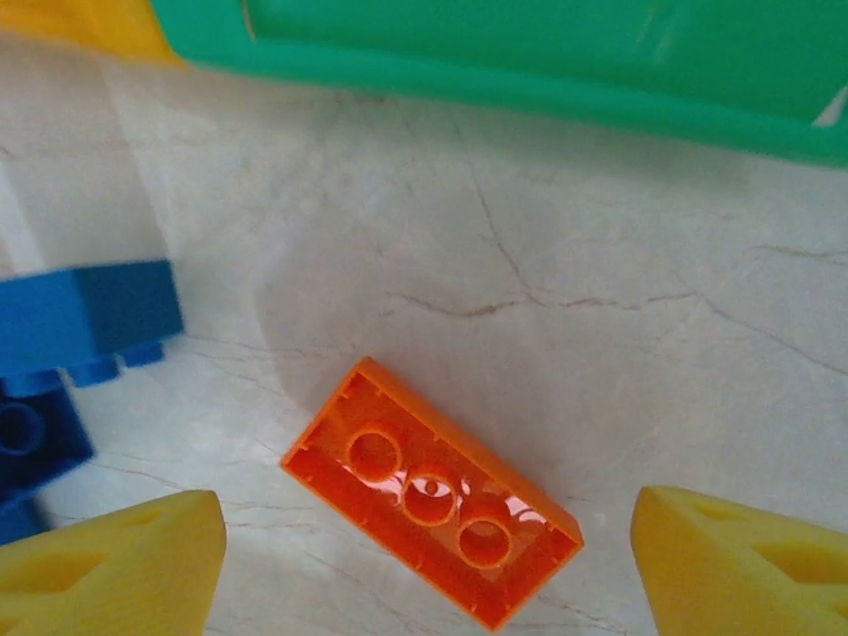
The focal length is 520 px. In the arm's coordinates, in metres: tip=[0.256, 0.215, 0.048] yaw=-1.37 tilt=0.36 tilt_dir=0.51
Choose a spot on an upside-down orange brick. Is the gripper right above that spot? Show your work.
Upside-down orange brick: at (431, 493)
Spot straight below the gripper: (437, 466)
Gap right in the picture ≈ -0.002 m
Gap up in the picture ≈ -0.008 m
Picture right, in the arm's axes = (cos(yaw), sin(yaw)) = (cos(-1.37), sin(-1.37)) = (0.199, -0.980)
Picture up, in the arm's axes = (-sin(yaw), cos(yaw)) = (0.980, 0.199)
Move = gap right × picture right + gap up × picture up = -0.002 × (0.199, -0.980) + (-0.008) × (0.980, 0.199) = (-0.008, 0.000) m
New position = tip + move = (0.256, 0.215) + (-0.008, 0.000) = (0.248, 0.215) m
Length of the move = √((-0.008)² + 0.000²) = 0.008 m
Lined up (within 0.02 m)? 0.008 < 0.02, so yes
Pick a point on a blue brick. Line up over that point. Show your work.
Blue brick: at (86, 318)
Spot straight below the gripper: (437, 466)
Gap right in the picture ≈ -0.067 m
Gap up in the picture ≈ 0.035 m
Picture right, in the arm's axes = (cos(yaw), sin(yaw)) = (cos(-1.37), sin(-1.37)) = (0.199, -0.980)
Picture up, in the arm's axes = (-sin(yaw), cos(yaw)) = (0.980, 0.199)
Move = gap right × picture right + gap up × picture up = -0.067 × (0.199, -0.980) + 0.035 × (0.980, 0.199) = (0.021, 0.073) m
New position = tip + move = (0.256, 0.215) + (0.021, 0.073) = (0.277, 0.288) m
Length of the move = √(0.021² + 0.073²) = 0.076 m
Lined up before moving (within 0.02 m)? 0.076 ≥ 0.02, so no
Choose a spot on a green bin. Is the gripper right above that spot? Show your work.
Green bin: at (530, 53)
Spot straight below the gripper: (437, 466)
Gap right in the picture ≈ 0.018 m
Gap up in the picture ≈ 0.076 m
Picture right, in the arm's axes = (cos(yaw), sin(yaw)) = (cos(-1.37), sin(-1.37)) = (0.199, -0.980)
Picture up, in the arm's axes = (-sin(yaw), cos(yaw)) = (0.980, 0.199)
Move = gap right × picture right + gap up × picture up = 0.018 × (0.199, -0.980) + 0.076 × (0.980, 0.199) = (0.078, -0.003) m
New position = tip + move = (0.256, 0.215) + (0.078, -0.003) = (0.334, 0.212) m
Length of the move = √(0.078² + (-0.003)²) = 0.078 m
Lined up (within 0.02 m)? 0.078 ≥ 0.02, so no
